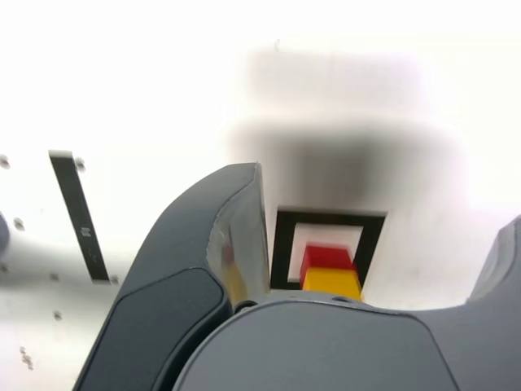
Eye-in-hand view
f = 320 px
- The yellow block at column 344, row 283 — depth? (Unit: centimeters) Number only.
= 26.2
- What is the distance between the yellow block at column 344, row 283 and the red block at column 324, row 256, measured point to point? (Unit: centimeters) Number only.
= 3.6
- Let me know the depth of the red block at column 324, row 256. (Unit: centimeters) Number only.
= 29.3
